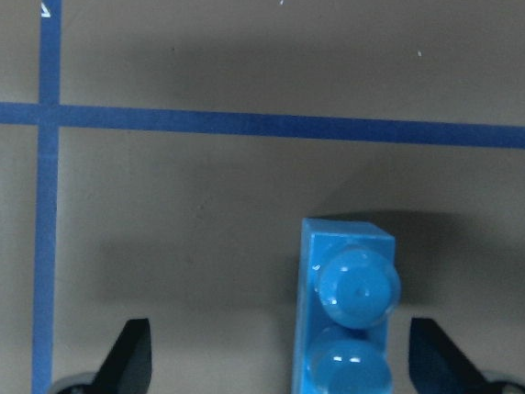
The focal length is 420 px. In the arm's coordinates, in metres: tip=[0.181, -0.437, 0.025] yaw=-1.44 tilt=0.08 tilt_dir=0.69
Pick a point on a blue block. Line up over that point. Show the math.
Blue block: pixel (349, 278)
Where the gripper would land: (281, 303)
Error right in the picture ≈ 0.020 m
Error up in the picture ≈ 0.028 m
Picture right, in the arm's axes = (cos(yaw), sin(yaw)) = (cos(-1.44), sin(-1.44)) = (0.130, -0.991)
Picture up, in the arm's axes = (-sin(yaw), cos(yaw)) = (0.991, 0.130)
Move = error right * picture right + error up * picture up = 0.020 * (0.130, -0.991) + 0.028 * (0.991, 0.130) = (0.030, -0.016) m
Target = tip + move = (0.181, -0.437) + (0.030, -0.016) = (0.211, -0.453) m
Distance to move = sqrt(0.030^2 + (-0.016)^2) = 0.034 m
Lined up before the move (within 0.02 m)? 0.034 >= 0.02, so no
